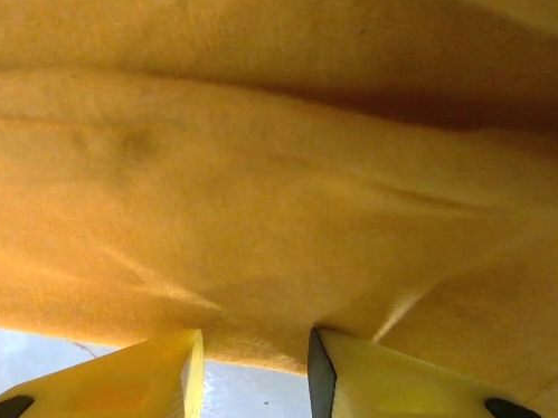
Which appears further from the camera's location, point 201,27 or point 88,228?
point 88,228

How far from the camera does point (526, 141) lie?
7.2cm

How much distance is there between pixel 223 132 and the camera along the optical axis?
74 millimetres

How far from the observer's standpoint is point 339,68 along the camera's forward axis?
69mm

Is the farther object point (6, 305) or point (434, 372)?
point (6, 305)

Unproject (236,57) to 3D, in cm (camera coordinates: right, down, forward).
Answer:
(-0.7, -2.4, 6.9)

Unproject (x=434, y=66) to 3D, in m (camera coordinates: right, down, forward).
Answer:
(0.024, -0.022, 0.068)

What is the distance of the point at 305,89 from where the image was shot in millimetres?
72

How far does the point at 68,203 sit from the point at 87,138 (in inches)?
0.65

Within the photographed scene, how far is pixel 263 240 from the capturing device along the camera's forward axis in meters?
0.088

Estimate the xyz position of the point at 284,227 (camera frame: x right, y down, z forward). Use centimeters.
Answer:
(0.1, 0.4, 8.6)

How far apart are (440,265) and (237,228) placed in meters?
0.039

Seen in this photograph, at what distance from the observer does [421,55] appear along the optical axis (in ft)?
0.222

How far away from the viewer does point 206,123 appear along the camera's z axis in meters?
0.073

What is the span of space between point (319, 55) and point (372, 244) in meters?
0.037

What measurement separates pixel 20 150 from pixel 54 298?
0.039 meters

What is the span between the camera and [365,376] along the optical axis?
0.238 feet

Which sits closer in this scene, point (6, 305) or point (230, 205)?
point (230, 205)

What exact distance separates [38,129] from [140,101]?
2.2cm

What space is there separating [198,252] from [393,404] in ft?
0.148

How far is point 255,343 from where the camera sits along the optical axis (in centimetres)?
10.1
